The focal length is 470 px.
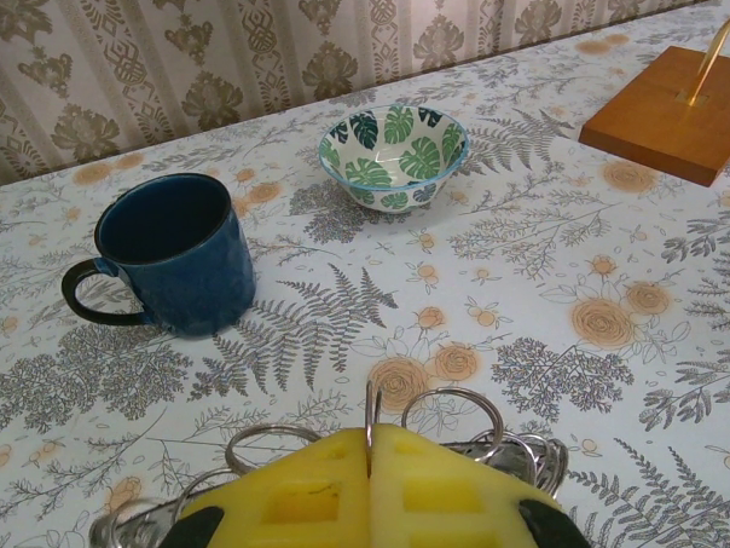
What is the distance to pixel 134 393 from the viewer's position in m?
0.317

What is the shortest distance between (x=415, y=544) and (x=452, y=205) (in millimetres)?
378

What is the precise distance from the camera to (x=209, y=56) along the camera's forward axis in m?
0.503

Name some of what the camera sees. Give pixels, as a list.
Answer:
- keyring (453, 410)

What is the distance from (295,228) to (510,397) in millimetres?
228

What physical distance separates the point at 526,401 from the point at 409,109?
27.3 centimetres

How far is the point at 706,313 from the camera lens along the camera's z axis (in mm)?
319

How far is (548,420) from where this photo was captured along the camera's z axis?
11.01 inches

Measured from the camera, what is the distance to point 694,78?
0.492m

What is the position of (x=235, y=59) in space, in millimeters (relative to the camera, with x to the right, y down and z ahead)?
(-142, -234, 514)

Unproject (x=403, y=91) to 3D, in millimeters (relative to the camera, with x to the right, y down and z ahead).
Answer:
(45, -217, 561)

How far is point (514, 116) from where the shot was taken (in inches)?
19.81

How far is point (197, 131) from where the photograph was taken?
553mm

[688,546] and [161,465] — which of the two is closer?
[688,546]

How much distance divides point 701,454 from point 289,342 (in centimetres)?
25.7

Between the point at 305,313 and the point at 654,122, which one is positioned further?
the point at 654,122

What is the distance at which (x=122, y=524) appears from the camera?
0.260 m

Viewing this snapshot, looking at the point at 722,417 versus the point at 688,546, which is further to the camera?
the point at 722,417
